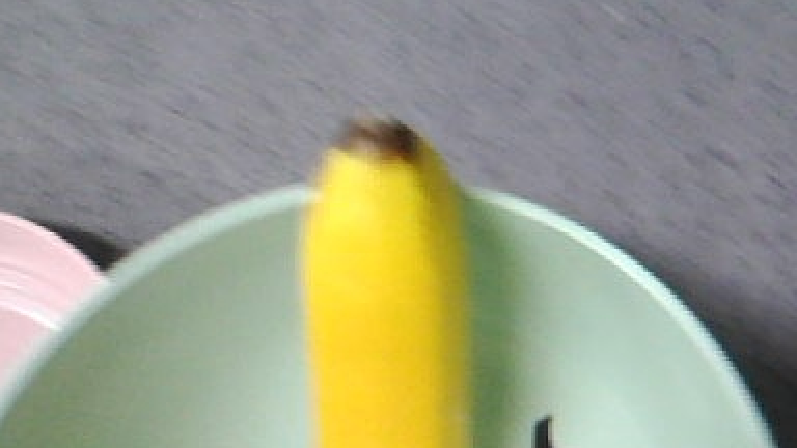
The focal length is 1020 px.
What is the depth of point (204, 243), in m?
0.26
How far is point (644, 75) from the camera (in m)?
0.36
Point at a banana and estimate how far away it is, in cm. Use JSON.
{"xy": [382, 233], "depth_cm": 21.9}
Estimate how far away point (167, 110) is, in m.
0.39
